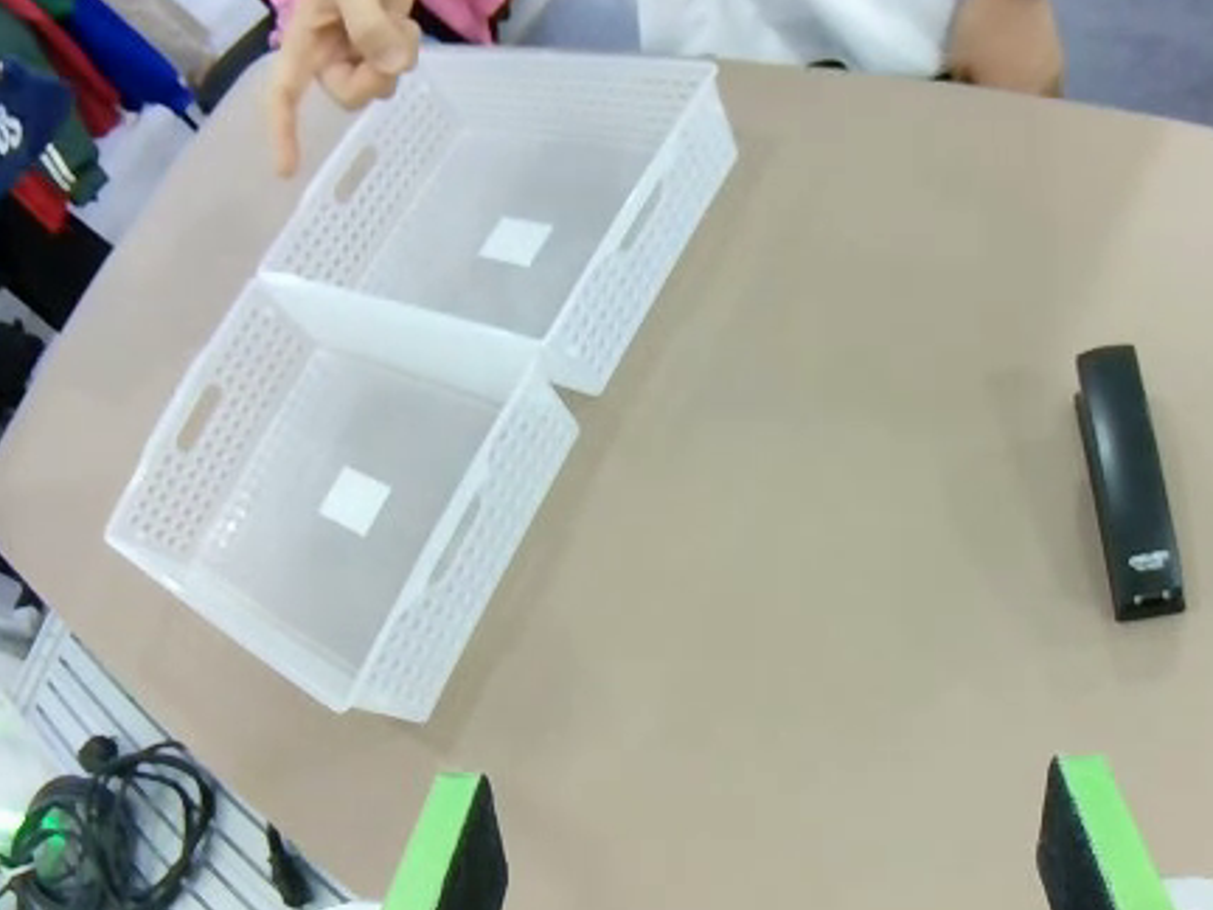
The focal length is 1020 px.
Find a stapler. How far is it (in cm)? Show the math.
Location: (1127, 484)
Opposite edges: (1102, 346), (1153, 617)
Span in the image = √((1153 - 1102)² + (617 - 346)²) = 276 px
Actual span ≈ 12.2 cm
Depth = focal length × actual span / span in the image = 1020 × 12.2 / 276 = 45.1 cm
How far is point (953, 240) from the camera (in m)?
0.557
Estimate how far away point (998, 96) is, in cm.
59.2
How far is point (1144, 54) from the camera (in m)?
1.721
